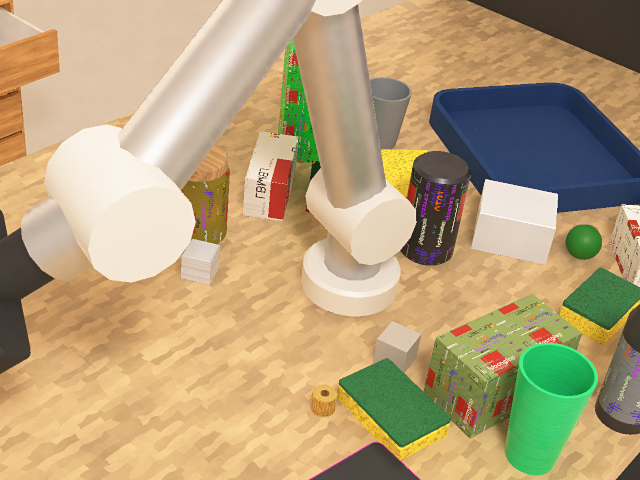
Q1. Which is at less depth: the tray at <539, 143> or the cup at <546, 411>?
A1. the cup

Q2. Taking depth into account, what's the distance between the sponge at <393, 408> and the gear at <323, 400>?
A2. about 0.067 meters

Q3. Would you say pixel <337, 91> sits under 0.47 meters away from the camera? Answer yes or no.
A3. no

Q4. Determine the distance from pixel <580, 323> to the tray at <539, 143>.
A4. about 0.396 meters

